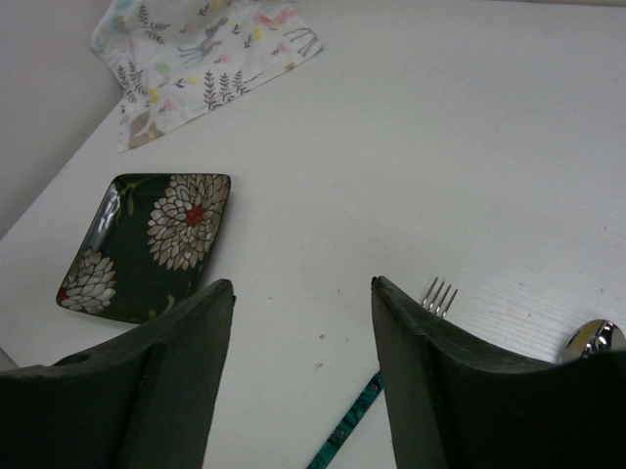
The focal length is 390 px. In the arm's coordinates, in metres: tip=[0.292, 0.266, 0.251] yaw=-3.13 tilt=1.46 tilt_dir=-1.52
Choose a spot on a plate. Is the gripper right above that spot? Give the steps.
Plate: at (140, 263)
Spot straight below the gripper: (388, 395)
Offset right in the image ≈ -0.279 m
Offset up in the image ≈ 0.164 m
Image right, in the arm's axes = (cos(yaw), sin(yaw)) = (cos(-3.13), sin(-3.13)) = (-1.000, -0.012)
Image up, in the arm's axes = (-sin(yaw), cos(yaw)) = (0.012, -1.000)
Move = offset right × image right + offset up × image up = -0.279 × (-1.000, -0.012) + 0.164 × (0.012, -1.000) = (0.281, -0.161) m
New position = tip + move = (0.292, 0.266) + (0.281, -0.161) = (0.573, 0.105) m
Distance to move = √(0.281² + (-0.161)²) = 0.324 m
Lined up (within 0.02 m)? 0.324 ≥ 0.02, so no
